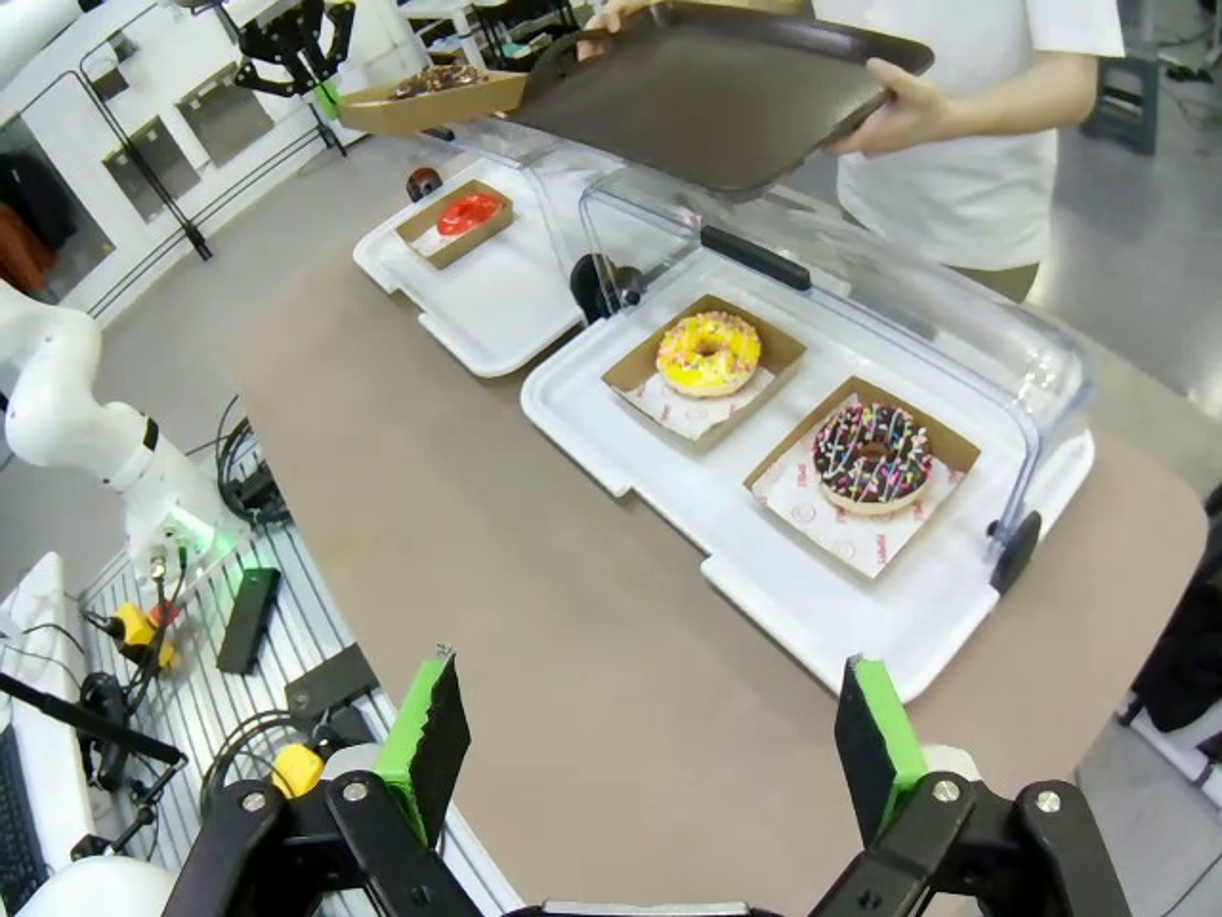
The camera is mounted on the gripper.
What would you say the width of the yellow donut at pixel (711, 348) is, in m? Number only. 0.090
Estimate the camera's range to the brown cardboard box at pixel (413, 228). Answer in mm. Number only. 937
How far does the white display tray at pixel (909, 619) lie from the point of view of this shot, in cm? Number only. 44.7
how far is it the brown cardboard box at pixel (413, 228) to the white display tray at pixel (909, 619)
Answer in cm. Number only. 83.5
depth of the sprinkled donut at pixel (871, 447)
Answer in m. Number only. 0.499
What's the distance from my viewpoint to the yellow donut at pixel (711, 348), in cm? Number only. 62.3
